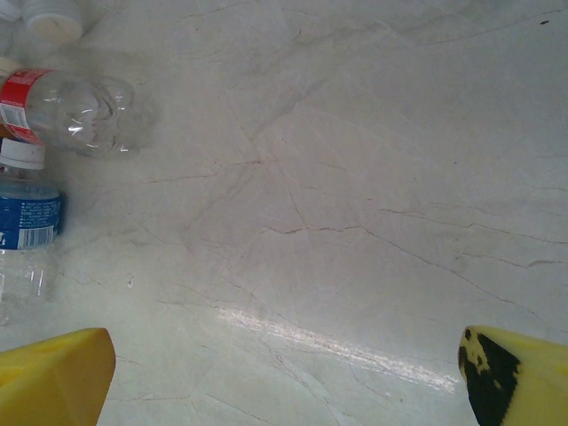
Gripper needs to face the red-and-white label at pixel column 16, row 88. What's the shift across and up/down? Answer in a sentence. Shift it 7.7in left and 1.7in up.
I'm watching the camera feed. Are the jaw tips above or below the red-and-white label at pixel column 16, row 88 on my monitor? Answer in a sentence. The jaw tips appear below the red-and-white label at pixel column 16, row 88 in the image.
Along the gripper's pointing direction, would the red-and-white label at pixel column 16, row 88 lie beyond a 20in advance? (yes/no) No
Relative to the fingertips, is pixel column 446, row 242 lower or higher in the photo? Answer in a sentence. Pixel column 446, row 242 is higher in the photo.
